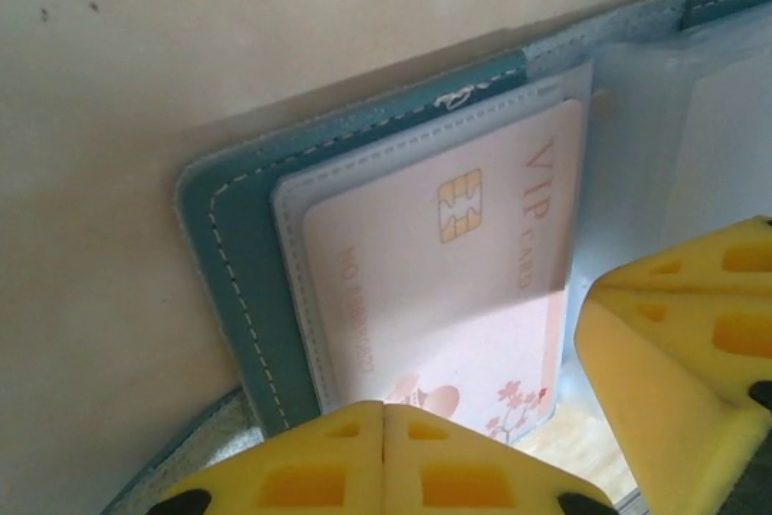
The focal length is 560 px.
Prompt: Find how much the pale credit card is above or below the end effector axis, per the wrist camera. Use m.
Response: 0.026m up

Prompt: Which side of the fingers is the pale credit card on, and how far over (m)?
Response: 0.009m to the right

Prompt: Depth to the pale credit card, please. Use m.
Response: Roughly 0.094m

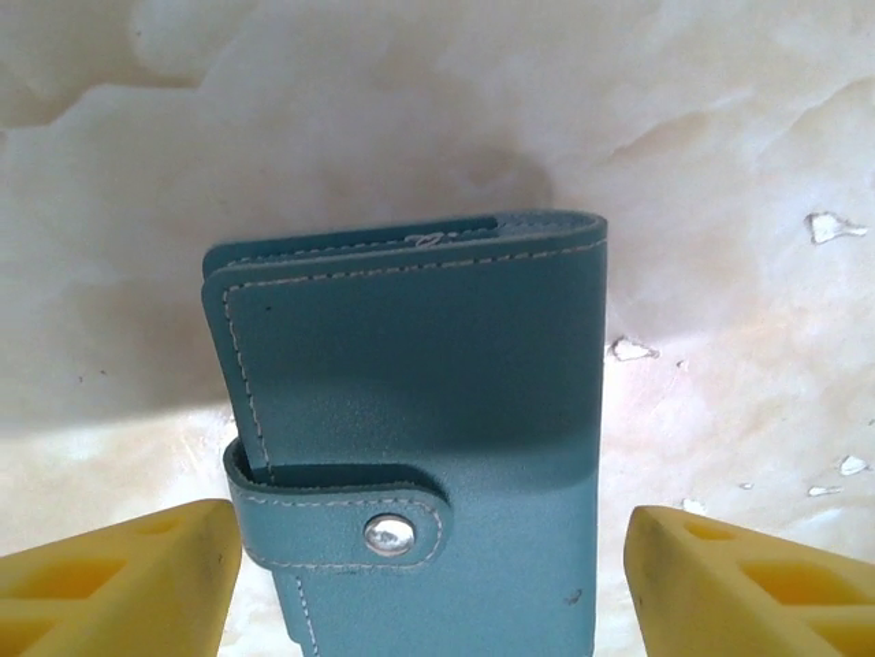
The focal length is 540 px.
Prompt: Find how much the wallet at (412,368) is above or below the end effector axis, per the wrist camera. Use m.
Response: 0.026m up

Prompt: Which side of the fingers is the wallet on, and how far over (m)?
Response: 0.004m to the left

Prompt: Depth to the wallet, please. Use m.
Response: Roughly 0.091m

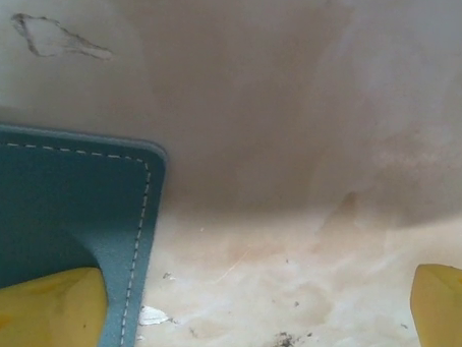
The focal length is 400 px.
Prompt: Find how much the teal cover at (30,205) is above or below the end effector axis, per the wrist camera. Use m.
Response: 0.024m up

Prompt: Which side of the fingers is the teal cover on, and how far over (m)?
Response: 0.047m to the left

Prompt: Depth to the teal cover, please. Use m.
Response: Roughly 0.082m

